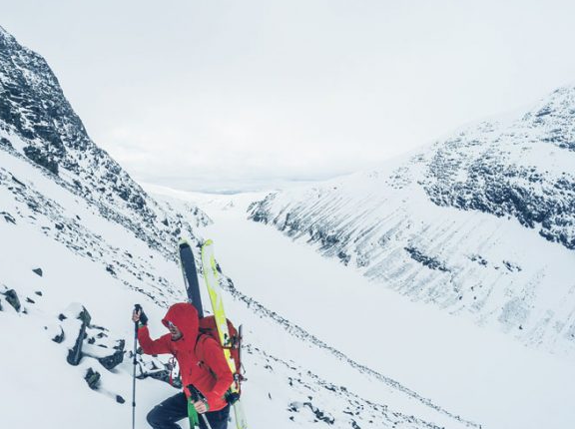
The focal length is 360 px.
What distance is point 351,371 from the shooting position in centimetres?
2308

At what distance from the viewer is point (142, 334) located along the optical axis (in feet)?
19.0

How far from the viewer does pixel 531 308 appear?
57.4 m

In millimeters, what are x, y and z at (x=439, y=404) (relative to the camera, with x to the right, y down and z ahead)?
(11324, 14783, 29236)

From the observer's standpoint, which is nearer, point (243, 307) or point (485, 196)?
point (243, 307)

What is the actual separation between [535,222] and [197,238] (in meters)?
62.0

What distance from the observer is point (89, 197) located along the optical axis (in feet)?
125

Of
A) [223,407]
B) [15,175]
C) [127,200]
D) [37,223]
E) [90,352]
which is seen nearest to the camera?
[223,407]

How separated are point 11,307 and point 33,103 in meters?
52.3

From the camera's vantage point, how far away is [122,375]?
7157 millimetres

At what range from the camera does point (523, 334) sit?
53776mm

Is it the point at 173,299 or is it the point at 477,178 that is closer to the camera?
the point at 173,299

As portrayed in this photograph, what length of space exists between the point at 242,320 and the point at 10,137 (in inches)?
1458

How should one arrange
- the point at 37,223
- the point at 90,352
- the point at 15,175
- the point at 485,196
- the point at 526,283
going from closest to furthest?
the point at 90,352 → the point at 37,223 → the point at 15,175 → the point at 526,283 → the point at 485,196

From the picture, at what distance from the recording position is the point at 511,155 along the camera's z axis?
8494 centimetres

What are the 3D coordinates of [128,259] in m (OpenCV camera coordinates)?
(-9.60, 2.75, 20.27)

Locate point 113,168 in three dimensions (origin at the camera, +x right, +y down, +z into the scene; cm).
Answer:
(-2908, -752, 5676)

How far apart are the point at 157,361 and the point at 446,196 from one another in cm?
8079

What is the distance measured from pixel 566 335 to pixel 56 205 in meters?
62.8

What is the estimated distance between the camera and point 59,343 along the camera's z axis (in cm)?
654

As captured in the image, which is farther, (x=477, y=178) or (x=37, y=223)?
(x=477, y=178)

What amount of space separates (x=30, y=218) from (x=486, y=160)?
89.8 metres

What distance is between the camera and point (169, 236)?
2020 inches
